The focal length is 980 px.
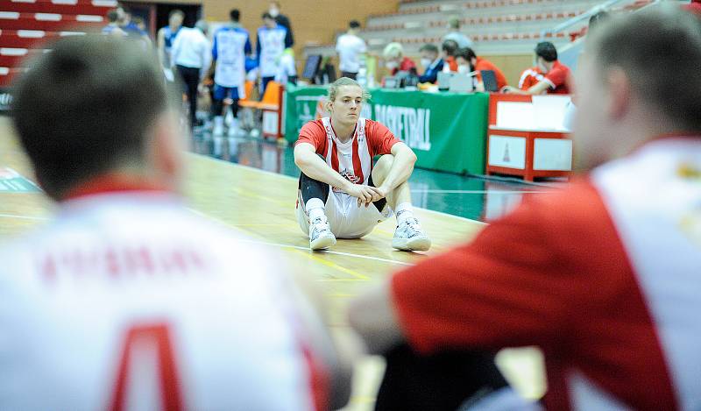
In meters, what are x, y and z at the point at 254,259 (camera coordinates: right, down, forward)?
(-0.11, 0.07, 1.17)

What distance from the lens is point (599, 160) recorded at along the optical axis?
139 cm

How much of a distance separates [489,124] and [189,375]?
32.0ft

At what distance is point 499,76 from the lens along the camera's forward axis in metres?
12.2

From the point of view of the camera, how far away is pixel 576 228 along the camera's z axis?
1.22 m

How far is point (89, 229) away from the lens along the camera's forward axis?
3.64 feet

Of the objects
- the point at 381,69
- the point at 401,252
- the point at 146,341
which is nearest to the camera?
the point at 146,341

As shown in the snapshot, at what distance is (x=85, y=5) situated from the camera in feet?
66.8

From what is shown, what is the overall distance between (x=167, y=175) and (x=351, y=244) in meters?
4.88

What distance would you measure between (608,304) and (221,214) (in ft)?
19.0

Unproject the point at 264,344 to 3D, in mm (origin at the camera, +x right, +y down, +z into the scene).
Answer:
(-99, 161, 1130)

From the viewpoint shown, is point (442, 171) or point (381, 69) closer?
point (442, 171)

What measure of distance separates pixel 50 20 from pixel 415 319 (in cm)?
2002

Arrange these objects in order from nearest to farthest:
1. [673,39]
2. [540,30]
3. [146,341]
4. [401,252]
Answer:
[146,341], [673,39], [401,252], [540,30]

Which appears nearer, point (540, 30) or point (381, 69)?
point (540, 30)

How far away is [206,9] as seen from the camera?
23.9 m

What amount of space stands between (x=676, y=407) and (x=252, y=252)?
0.58 metres

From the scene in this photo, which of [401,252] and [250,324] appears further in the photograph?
[401,252]

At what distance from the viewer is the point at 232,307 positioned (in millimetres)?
1119

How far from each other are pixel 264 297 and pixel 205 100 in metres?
21.3

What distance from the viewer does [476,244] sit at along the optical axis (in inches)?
50.6

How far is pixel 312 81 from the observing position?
17.1 metres

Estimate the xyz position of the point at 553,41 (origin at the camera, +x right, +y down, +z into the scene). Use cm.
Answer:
(349, -282, 1686)
